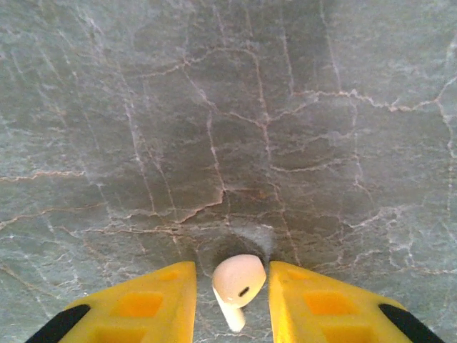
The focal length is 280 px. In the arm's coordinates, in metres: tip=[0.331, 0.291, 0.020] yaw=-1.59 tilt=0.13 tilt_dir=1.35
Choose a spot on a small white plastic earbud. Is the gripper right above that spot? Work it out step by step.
Small white plastic earbud: pixel (240, 276)
Where the gripper would land: (232, 274)
Error right in the image ≈ 0.003 m
Error up in the image ≈ 0.004 m
Image right, in the arm's axes = (cos(yaw), sin(yaw)) = (cos(-1.59), sin(-1.59)) = (-0.019, -1.000)
Image up, in the arm's axes = (-sin(yaw), cos(yaw)) = (1.000, -0.019)
Move = error right × image right + error up × image up = 0.003 × (-0.019, -1.000) + 0.004 × (1.000, -0.019) = (0.004, -0.003) m
Goal = tip + move = (0.331, 0.291) + (0.004, -0.003) = (0.335, 0.288) m
Length of the move = √(0.004² + (-0.003)²) = 0.005 m
Lined up (within 0.02 m)? 0.005 < 0.02, so yes
